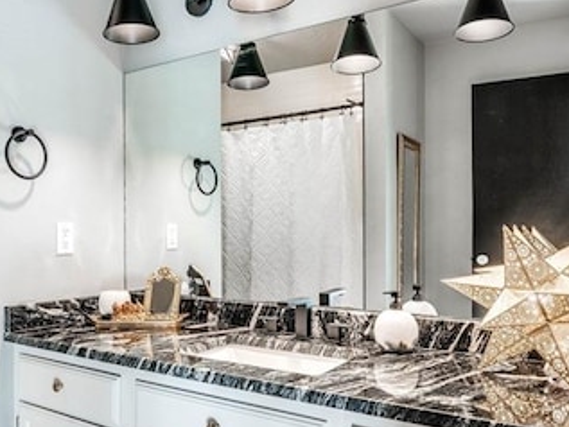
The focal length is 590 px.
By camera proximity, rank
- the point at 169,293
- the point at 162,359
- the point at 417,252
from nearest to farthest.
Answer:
the point at 162,359 → the point at 417,252 → the point at 169,293

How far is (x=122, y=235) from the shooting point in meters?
2.55

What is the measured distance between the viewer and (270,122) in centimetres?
221

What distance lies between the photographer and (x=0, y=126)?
80.0 inches

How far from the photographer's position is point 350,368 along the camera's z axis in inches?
61.3

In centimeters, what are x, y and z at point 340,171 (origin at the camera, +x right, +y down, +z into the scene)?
(18, -14, 205)

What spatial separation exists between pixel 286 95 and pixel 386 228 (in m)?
0.62

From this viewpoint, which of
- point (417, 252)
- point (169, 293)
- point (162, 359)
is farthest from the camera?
point (169, 293)

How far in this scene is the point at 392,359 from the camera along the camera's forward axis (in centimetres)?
169

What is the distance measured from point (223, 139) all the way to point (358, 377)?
46.8 inches

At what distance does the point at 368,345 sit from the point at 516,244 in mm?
727

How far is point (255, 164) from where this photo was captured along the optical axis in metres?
2.25

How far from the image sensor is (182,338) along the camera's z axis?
1982 millimetres

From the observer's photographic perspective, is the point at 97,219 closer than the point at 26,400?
No

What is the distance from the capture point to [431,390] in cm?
134

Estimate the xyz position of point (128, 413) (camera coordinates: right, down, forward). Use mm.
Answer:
(-457, 586, 1644)

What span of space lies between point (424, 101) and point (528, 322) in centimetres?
86

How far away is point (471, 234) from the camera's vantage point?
184cm

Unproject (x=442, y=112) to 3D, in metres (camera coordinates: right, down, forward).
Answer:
(0.47, -0.30, 1.88)

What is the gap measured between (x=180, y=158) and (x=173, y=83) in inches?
12.4

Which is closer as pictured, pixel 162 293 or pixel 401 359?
pixel 401 359

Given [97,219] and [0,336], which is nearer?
[0,336]

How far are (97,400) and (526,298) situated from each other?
121cm
